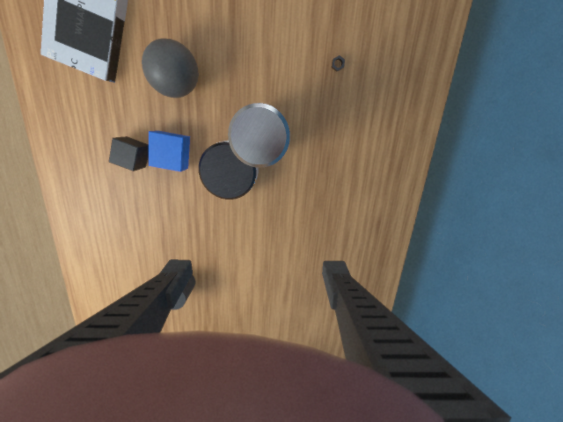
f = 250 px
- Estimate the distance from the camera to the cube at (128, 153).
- 14.2 inches
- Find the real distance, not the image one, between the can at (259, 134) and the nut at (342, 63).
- 6.9 inches
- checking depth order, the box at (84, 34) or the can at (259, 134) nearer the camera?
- the can
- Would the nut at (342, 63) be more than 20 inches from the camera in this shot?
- no
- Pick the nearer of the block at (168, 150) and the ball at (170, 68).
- the ball
